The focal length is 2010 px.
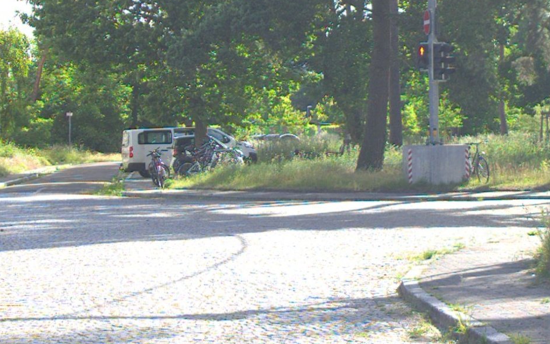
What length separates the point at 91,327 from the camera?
16.1 metres

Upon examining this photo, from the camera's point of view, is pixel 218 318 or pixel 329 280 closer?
pixel 218 318

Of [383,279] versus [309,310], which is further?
[383,279]

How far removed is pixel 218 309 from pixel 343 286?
113 inches

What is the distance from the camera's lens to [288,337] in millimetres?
15262

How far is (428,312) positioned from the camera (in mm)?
17494

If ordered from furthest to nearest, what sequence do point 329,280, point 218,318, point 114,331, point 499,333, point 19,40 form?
1. point 19,40
2. point 329,280
3. point 218,318
4. point 114,331
5. point 499,333

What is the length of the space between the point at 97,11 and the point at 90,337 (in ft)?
174

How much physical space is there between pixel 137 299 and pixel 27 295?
1.38 meters

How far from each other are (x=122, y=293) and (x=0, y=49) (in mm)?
59026

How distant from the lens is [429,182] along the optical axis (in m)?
47.3

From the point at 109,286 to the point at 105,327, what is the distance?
3.98 m

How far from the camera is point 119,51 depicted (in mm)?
66345

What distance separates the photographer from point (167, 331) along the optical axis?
51.5 feet

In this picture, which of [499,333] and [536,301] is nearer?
[499,333]

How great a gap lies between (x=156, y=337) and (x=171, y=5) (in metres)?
49.9

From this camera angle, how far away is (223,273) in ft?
71.8

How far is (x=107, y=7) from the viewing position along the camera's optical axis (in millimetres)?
67176

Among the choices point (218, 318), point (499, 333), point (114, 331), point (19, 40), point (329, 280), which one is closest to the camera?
point (499, 333)

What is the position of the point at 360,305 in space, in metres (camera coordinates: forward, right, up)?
(18.32, 0.77, -1.20)

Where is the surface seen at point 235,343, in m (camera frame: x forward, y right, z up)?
(14.84, -0.29, -1.25)

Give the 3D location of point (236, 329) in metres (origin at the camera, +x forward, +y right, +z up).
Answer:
(15.97, -0.31, -1.24)

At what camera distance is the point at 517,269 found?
2129 cm
